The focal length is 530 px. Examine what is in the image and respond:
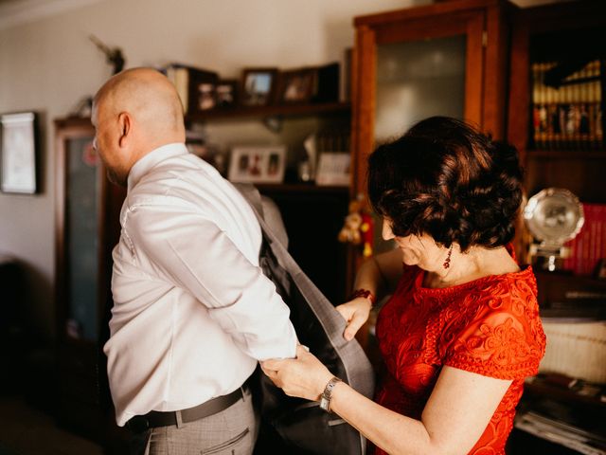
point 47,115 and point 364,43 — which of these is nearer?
point 364,43

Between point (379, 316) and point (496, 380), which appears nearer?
point (496, 380)

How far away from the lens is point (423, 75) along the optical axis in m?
2.26

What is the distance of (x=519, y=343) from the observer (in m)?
1.09

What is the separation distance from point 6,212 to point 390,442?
17.4ft

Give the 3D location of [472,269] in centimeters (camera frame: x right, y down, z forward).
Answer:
(41, 10, 127)

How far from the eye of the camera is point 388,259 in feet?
5.71

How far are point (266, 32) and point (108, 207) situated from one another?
1517 millimetres

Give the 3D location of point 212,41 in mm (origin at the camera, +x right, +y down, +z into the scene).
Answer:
(-606, -1247, 3529)

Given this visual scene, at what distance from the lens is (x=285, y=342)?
1184 millimetres

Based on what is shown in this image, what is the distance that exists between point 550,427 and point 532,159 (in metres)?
1.07

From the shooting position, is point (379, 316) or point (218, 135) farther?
point (218, 135)

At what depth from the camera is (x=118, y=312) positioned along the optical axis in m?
1.39

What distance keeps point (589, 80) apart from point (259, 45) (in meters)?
1.98

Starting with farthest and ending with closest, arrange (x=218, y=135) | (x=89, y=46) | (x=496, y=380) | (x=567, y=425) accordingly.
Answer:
(x=89, y=46) > (x=218, y=135) > (x=567, y=425) > (x=496, y=380)

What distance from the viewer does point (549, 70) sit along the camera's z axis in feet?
6.65

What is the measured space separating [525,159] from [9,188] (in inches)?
192

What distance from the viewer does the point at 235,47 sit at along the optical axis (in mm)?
3404

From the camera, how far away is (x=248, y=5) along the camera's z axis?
10.9 feet

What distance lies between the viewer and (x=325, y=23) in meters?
2.99

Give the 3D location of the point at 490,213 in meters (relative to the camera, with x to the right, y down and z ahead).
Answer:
(0.42, -0.03, 1.18)

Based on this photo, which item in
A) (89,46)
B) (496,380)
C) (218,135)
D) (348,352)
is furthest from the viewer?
(89,46)

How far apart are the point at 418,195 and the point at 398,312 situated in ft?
1.29
